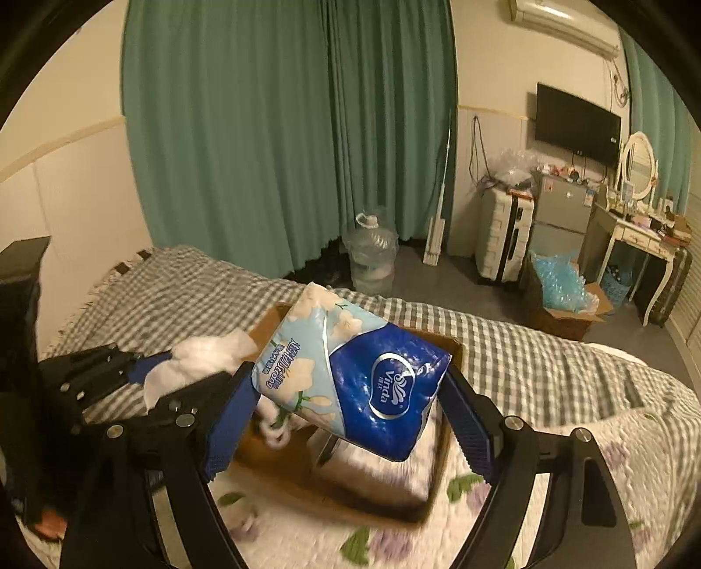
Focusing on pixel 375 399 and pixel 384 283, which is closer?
pixel 375 399

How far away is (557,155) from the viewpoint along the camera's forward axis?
124.9cm

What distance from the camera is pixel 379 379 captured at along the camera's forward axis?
9.7cm

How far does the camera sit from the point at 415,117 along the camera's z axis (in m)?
1.599

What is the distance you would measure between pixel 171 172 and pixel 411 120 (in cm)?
159.2

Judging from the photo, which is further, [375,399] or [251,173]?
[251,173]

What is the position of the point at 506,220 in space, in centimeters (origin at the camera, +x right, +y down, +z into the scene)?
(91.2, -42.7, 134.1)

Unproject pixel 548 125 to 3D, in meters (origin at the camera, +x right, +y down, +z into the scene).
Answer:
(1.309, -1.109, 1.146)

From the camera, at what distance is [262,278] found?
560 millimetres

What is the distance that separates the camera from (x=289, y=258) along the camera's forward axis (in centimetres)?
164.3

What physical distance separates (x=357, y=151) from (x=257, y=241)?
111.4 centimetres

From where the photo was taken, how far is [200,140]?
82.3 centimetres

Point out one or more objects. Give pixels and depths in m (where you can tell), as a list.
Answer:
- floral quilt (637, 474)
- wall TV (578, 123)
- suitcase (504, 237): 1.405 m

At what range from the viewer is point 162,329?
0.418 meters

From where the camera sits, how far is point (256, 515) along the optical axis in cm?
20.9

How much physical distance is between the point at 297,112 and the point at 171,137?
0.881m

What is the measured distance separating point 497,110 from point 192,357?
203.4 centimetres

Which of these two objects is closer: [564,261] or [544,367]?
[544,367]
